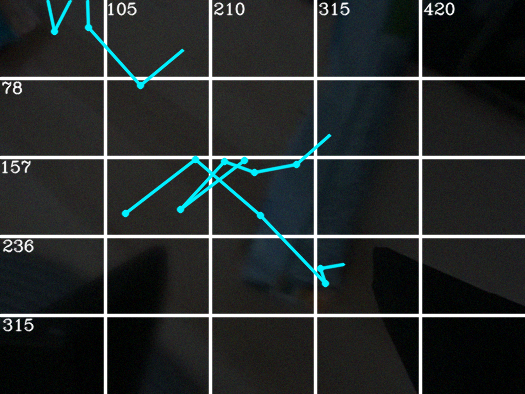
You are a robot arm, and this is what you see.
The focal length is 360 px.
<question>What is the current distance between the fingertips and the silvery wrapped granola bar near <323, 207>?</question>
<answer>Approximately 2.6 centimetres.</answer>
